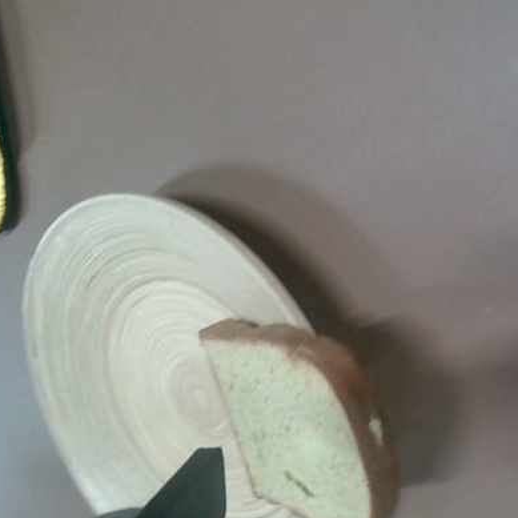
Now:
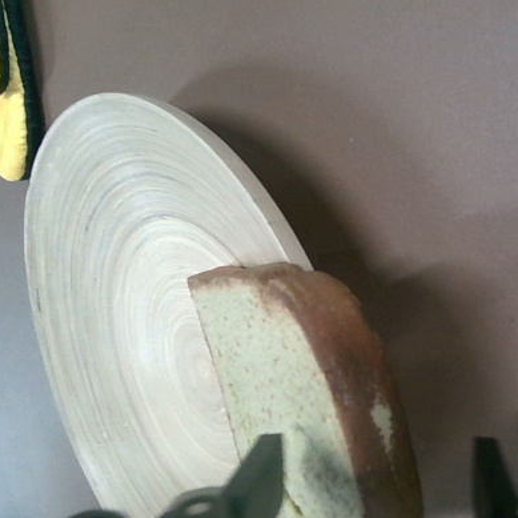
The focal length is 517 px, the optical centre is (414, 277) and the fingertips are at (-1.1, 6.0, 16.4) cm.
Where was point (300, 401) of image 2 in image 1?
[318, 420]
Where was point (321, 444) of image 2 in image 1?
[334, 446]
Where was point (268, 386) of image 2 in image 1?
[288, 411]
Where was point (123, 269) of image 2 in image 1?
[120, 319]
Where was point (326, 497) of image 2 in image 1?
[338, 479]
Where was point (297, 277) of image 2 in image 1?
[315, 343]
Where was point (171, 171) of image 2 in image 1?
[178, 249]
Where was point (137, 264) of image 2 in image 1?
[135, 315]
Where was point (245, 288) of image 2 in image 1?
[273, 348]
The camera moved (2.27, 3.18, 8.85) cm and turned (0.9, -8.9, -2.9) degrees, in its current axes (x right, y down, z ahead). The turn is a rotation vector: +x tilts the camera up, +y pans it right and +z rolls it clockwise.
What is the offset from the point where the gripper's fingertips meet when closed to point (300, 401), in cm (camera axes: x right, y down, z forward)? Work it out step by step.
Match in image 1: (318, 420)
Lens distortion: small
With the camera's turn undone = (318, 420) rotated by (-0.9, 8.9, 2.9) degrees = (392, 423)
Shift in x = 392 - 300 = 92 px
Pixels from centre = 392 - 414 = -22 px
Depth = (focal length · move right - pixels from centre · move ahead) / shift = (517 · 2.27 - (-22) · 8.85) / 92 = (1173.59 - (-194.7)) / 92 = 1368.29 / 92 = 14.9 cm
Right of the camera = (x - centre x) · depth / focal length = (300 - 414) · 14.9 / 517 = -3.3 cm
Down from the camera = (y - centre y) · depth / focal length = (401 - 277) · 14.9 / 517 = 3.6 cm
Offset = (right, down, depth) - fingertips = (-3.3, 3.6, 14.9) - (-1.1, 6.0, 16.4) = (-2.2, -2.4, -1.5) cm
Would closing now pinch that exact spot? no
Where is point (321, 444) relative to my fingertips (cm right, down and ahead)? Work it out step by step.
Match in image 1: (334, 446)
Lens distortion: small
With the camera's turn undone = (334, 446) rotated by (-0.9, 8.9, 2.9) degrees = (406, 451)
Shift in x = 406 - 321 = 85 px
Pixels from centre = 406 - 414 = -8 px
Depth = (focal length · move right - pixels from centre · move ahead) / shift = (517 · 2.27 - (-8) · 8.85) / 85 = (1173.59 - (-70.8)) / 85 = 1244.39 / 85 = 14.6 cm
Right of the camera = (x - centre x) · depth / focal length = (321 - 414) · 14.6 / 517 = -2.6 cm
Down from the camera = (y - centre y) · depth / focal length = (444 - 277) · 14.6 / 517 = 4.7 cm
Offset = (right, down, depth) - fingertips = (-2.6, 4.7, 14.6) - (-1.1, 6.0, 16.4) = (-1.5, -1.3, -1.8) cm
Would closing now pinch that exact spot? maybe
